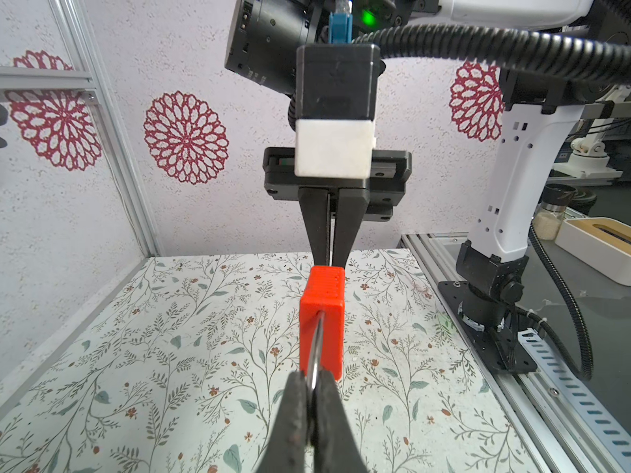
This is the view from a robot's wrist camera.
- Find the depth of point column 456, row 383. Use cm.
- 39.8 centimeters.
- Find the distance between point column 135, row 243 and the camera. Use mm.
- 735 millimeters.
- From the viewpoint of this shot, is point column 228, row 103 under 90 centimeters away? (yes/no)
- Yes.
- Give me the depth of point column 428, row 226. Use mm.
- 767 millimeters.
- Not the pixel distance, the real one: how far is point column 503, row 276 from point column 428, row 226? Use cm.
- 38.3 centimeters.
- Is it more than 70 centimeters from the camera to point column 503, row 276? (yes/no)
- No.
